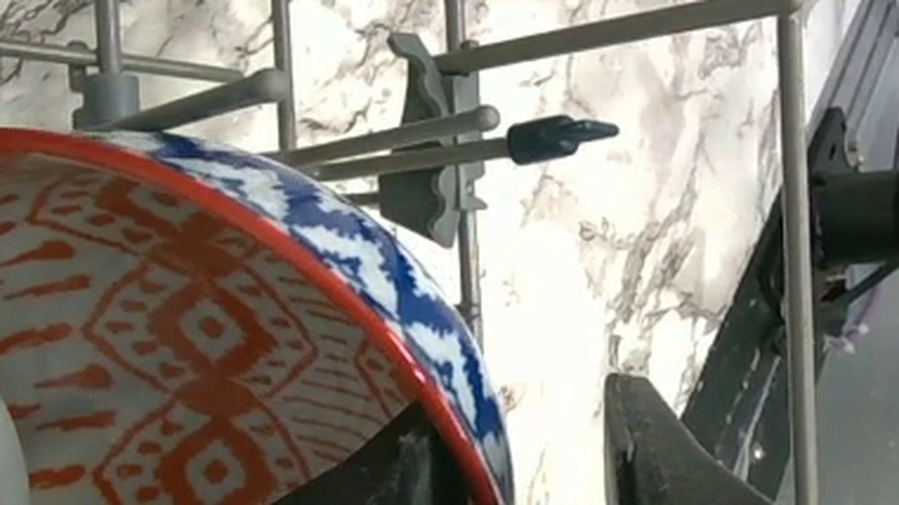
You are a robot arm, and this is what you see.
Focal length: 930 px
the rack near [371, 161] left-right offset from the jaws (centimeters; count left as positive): +4.1
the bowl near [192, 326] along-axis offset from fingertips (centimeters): 1.1
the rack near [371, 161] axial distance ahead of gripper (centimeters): 7.8
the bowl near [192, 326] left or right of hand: left
